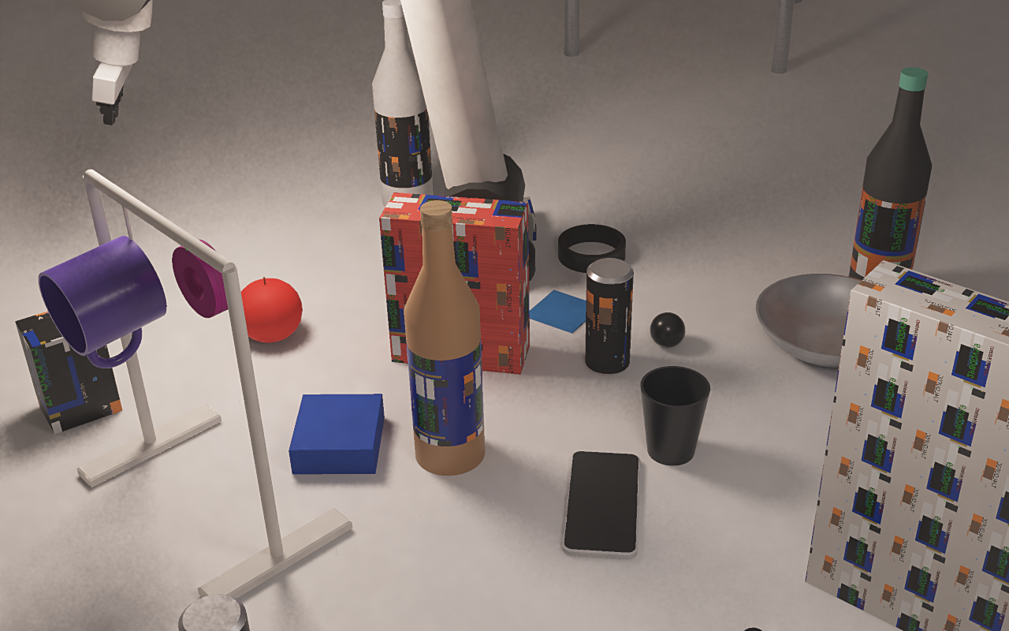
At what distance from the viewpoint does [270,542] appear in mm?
1185

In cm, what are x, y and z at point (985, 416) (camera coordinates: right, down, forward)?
(37.5, 7.8, 96.1)

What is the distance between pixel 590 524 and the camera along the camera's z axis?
1230 millimetres

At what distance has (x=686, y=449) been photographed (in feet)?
4.272

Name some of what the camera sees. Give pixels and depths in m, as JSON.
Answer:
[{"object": "bottle", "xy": [895, 185], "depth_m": 1.465}]

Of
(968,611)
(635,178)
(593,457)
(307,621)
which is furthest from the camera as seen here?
(635,178)

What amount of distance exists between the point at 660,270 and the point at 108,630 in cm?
84.3

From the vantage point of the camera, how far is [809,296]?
1.543 meters

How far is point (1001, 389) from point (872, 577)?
252 mm

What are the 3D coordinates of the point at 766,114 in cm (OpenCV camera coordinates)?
(43.6, -33.4, 205.5)

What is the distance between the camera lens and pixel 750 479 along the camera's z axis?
1294mm

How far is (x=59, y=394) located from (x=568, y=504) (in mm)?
575

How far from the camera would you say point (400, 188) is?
1.776 metres

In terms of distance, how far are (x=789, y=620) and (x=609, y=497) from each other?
0.731 ft

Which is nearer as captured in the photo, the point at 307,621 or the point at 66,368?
the point at 307,621

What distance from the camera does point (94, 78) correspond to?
1475 millimetres

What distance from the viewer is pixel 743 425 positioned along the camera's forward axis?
53.89 inches

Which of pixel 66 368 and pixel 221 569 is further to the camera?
pixel 66 368
